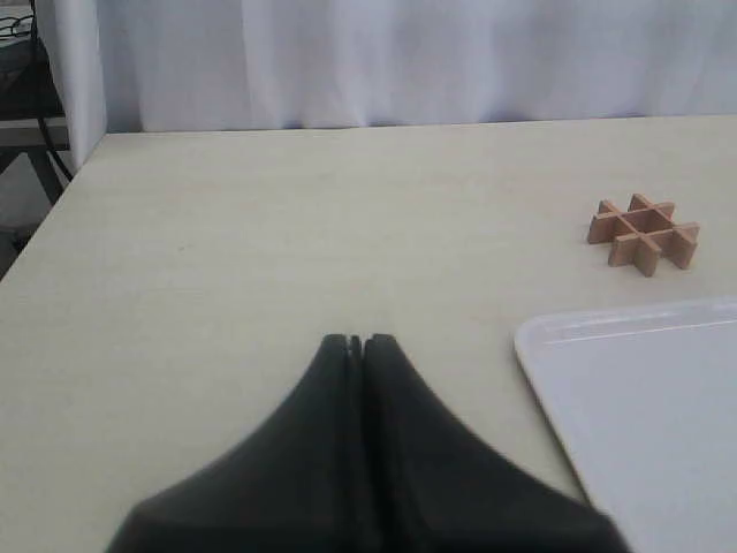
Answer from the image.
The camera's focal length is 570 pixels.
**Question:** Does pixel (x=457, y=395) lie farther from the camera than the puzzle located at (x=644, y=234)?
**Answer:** nope

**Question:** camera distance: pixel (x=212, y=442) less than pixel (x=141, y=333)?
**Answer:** yep

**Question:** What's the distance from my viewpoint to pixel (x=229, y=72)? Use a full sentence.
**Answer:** From the viewpoint of this photo, pixel (x=229, y=72) is 62.1cm away.

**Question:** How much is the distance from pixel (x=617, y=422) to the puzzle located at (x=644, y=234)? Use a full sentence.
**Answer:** Between pixel (x=617, y=422) and the puzzle located at (x=644, y=234), the distance is 17.9cm.

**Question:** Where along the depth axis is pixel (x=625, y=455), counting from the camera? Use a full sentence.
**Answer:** Pixel (x=625, y=455) is at a depth of 30.4cm.

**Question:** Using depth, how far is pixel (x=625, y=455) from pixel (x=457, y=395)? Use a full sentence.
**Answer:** Going straight from pixel (x=625, y=455) to pixel (x=457, y=395) covers 9.3cm.

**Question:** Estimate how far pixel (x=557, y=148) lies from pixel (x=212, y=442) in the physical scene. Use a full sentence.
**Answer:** The Euclidean distance from pixel (x=212, y=442) to pixel (x=557, y=148) measures 48.6cm.

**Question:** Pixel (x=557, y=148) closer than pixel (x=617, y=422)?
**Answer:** nope

